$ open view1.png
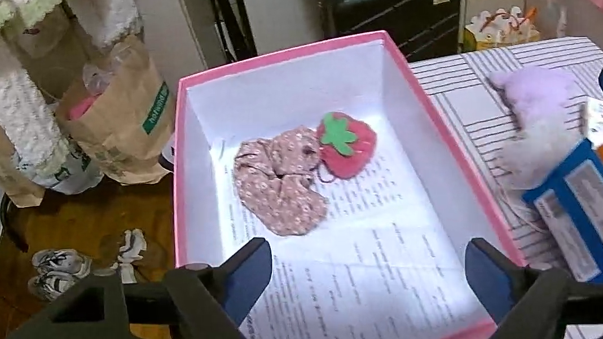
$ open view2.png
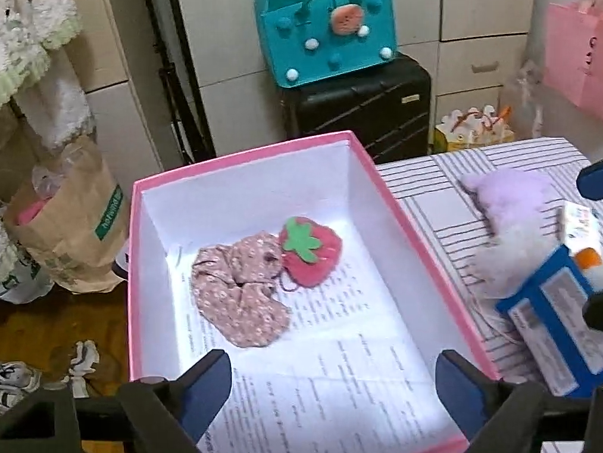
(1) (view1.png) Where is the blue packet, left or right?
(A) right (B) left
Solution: A
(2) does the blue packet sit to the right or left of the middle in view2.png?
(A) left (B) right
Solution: B
